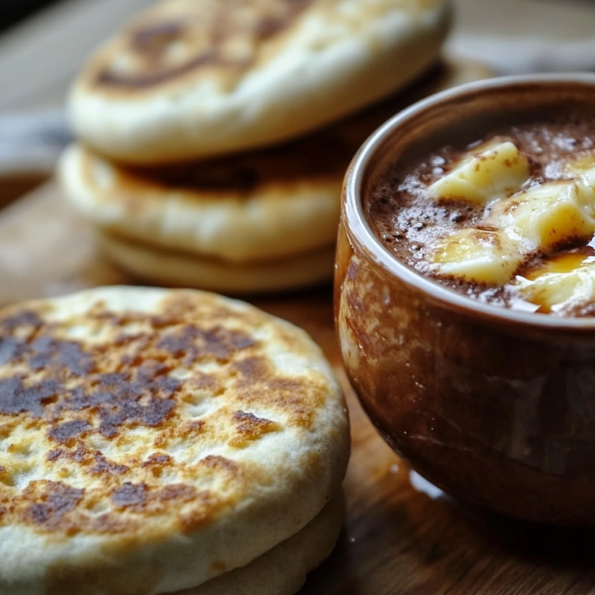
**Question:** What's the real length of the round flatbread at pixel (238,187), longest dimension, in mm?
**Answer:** 107

